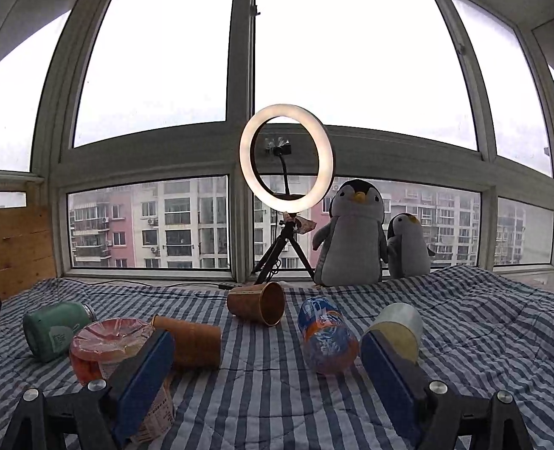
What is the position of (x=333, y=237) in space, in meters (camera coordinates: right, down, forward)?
(0.145, 0.031, 0.671)

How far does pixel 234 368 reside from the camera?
0.935 feet

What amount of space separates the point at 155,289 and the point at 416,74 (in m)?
1.095

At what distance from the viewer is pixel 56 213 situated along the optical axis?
700mm

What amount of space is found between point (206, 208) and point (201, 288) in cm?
23.9

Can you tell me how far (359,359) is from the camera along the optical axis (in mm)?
289

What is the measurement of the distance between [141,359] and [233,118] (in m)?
0.718

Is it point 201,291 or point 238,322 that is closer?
point 238,322

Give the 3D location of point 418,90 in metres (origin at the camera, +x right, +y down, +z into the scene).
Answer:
(0.502, -0.499, 0.751)

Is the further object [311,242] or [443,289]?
[311,242]

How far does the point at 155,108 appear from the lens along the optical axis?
71.0cm

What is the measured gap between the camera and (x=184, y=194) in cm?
76.1

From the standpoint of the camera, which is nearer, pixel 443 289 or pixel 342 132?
pixel 443 289

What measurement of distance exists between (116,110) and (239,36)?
0.466 m

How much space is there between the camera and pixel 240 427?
182 mm

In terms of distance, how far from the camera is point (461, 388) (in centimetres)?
19.8

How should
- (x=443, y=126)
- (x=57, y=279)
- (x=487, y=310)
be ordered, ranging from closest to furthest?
(x=487, y=310), (x=57, y=279), (x=443, y=126)

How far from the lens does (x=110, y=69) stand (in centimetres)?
69.3

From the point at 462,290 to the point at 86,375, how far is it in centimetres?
68.2

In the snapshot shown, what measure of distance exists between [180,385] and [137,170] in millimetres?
653

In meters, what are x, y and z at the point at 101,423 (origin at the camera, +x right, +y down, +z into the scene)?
(-0.047, 0.051, 0.043)

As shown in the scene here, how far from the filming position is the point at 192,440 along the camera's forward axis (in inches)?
6.27

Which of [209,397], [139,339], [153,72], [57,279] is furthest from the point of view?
[153,72]
